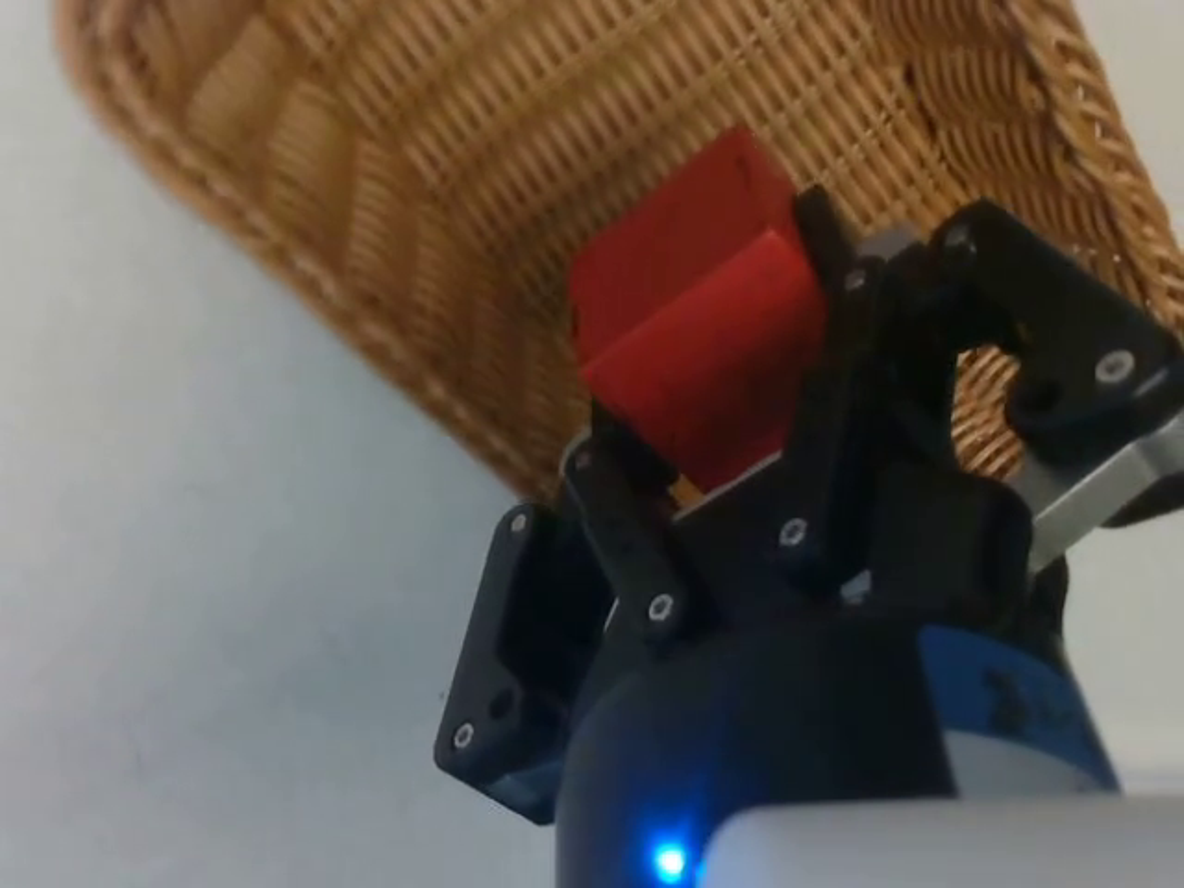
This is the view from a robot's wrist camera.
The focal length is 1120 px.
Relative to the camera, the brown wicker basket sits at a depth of 316mm.
